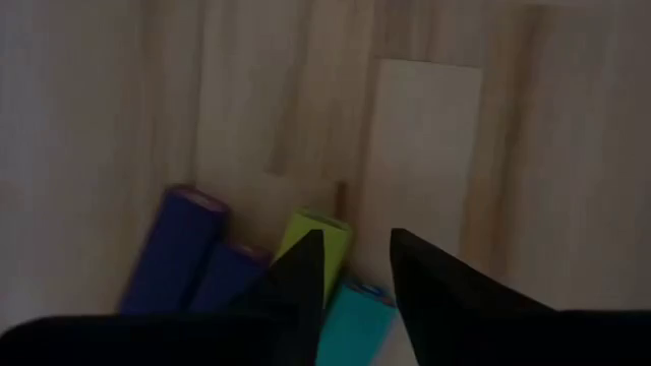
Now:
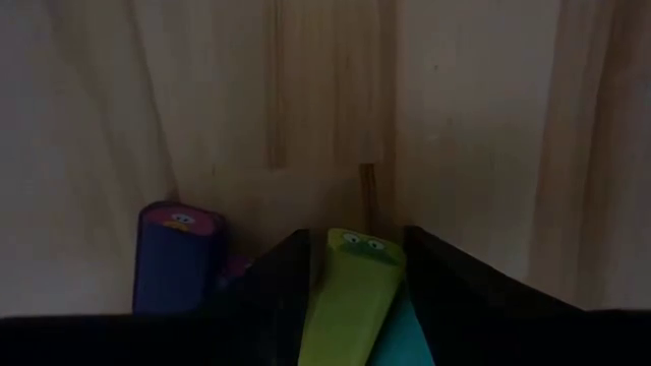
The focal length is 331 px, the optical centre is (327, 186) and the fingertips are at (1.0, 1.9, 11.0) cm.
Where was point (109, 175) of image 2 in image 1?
[146, 159]
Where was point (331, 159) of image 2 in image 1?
[317, 174]
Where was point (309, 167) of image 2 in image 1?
[300, 177]
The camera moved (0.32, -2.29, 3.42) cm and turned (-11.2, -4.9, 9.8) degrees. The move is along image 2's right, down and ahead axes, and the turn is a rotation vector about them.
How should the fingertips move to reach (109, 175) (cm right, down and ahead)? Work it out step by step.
In image 1: (146, 159)
Lens distortion: small
Corrected for the turn = (146, 159) rotated by (11.2, 4.9, -9.8) degrees = (170, 124)
Disparity in x = 170 - 109 = 61 px
Pixels from centre = 170 - 327 = -157 px
Depth = (focal length * move right - pixels from centre * move ahead) / disparity = (331 * 0.32 - (-157) * 3.42) / 61 = (105.92 - (-536.94)) / 61 = 642.86 / 61 = 10.5 cm
Right of the camera = (x - centre x) * depth / focal length = (109 - 327) * 10.5 / 331 = -6.9 cm
Down from the camera = (y - centre y) * depth / focal length = (175 - 186) * 10.5 / 331 = -0.3 cm
Offset = (right, down, depth) - fingertips = (-6.9, -0.3, 10.5) - (1.0, 1.9, 11.0) = (-7.9, -2.2, -0.5) cm
Between the fingers? no
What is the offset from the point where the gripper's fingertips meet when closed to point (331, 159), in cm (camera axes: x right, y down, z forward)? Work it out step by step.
In image 1: (317, 174)
Lens distortion: small
Corrected for the turn = (317, 174) rotated by (11.2, 4.9, -9.8) degrees = (338, 108)
Disparity in y = 108 - 159 = -51 px
Pixels from centre = 108 - 186 = -78 px
Depth = (focal length * move down - pixels from centre * move ahead) / disparity = (331 * (-2.29) - (-78) * 3.42) / (-51) = (-757.99 - (-266.76)) / (-51) = -491.23 / (-51) = 9.6 cm
Right of the camera = (x - centre x) * depth / focal length = (331 - 327) * 9.6 / 331 = 0.1 cm
Down from the camera = (y - centre y) * depth / focal length = (159 - 186) * 9.6 / 331 = -0.8 cm
Offset = (right, down, depth) - fingertips = (0.1, -0.8, 9.6) - (1.0, 1.9, 11.0) = (-0.9, -2.7, -1.4) cm
Between the fingers? no
